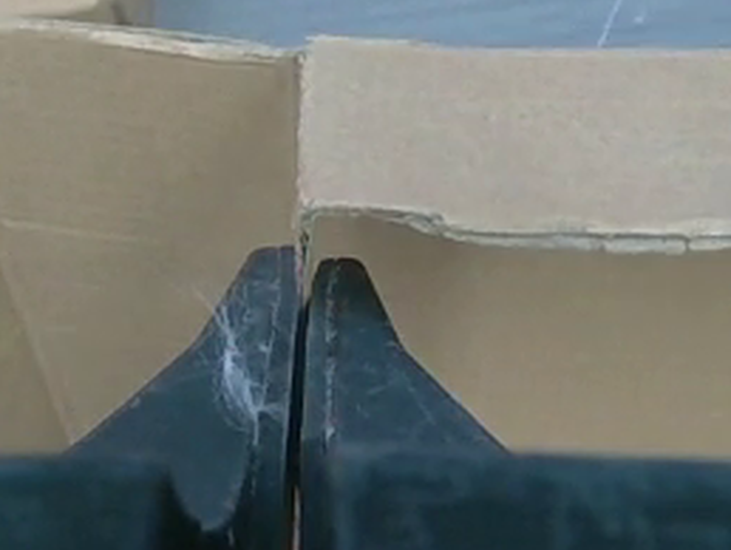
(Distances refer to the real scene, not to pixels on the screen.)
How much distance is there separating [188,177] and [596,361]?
77 millimetres

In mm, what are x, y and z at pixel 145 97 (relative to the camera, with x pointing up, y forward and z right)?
(27, 168, -34)

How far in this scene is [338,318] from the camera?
120mm

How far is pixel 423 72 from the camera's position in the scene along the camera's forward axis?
14.0 centimetres

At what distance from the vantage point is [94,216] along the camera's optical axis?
0.188 m

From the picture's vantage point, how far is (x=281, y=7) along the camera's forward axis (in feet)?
1.387

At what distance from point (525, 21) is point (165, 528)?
0.396 m

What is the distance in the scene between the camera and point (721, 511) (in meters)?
0.036

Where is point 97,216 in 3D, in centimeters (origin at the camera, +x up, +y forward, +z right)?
(1.0, 18.8, -4.6)

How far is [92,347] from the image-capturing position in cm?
21.4

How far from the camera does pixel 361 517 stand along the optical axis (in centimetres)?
4.0

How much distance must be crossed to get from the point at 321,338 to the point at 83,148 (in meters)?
0.079

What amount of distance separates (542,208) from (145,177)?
0.258 ft

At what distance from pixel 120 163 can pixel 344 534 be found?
145mm

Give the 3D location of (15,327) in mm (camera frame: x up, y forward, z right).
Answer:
(-10, 208, -66)

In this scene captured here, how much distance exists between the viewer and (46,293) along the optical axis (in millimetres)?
202

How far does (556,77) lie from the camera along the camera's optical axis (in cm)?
13.9
